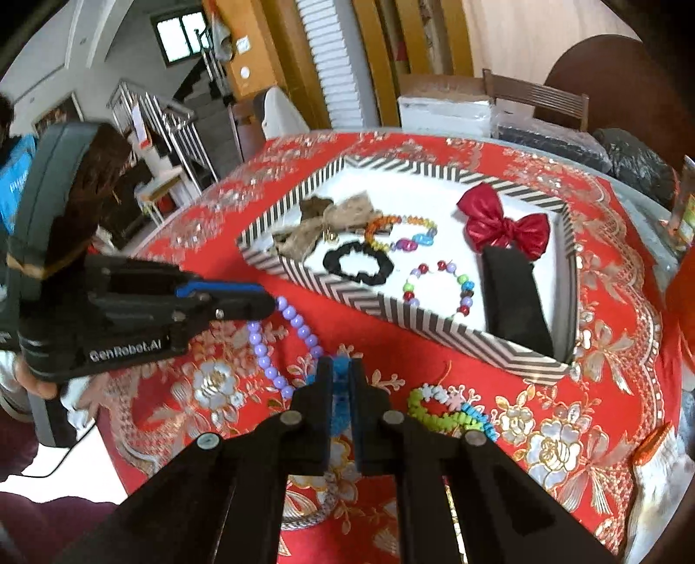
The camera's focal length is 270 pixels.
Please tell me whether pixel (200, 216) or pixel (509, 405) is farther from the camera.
pixel (200, 216)
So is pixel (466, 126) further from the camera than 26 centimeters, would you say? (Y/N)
Y
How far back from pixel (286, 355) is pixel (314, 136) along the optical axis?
about 40.0 centimeters
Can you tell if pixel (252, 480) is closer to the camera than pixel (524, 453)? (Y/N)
Y
